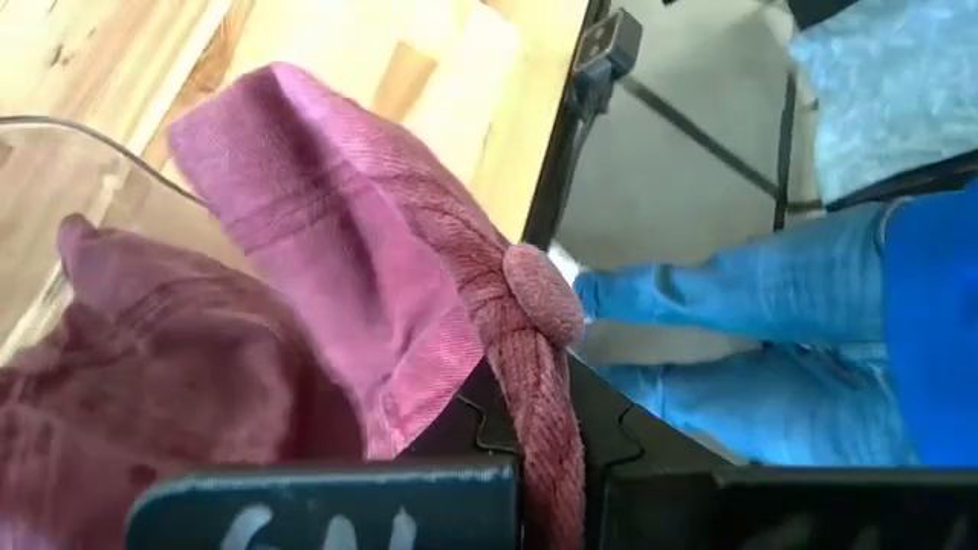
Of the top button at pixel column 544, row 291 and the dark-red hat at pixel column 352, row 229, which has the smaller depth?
The nearer one is the top button.
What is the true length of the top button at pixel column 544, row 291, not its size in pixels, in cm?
Somewhere around 2.2 cm.
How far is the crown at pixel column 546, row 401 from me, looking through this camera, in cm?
Estimated at 7.3 cm.
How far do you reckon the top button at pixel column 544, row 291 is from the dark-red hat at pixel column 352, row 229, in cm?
Close to 6.6 cm.
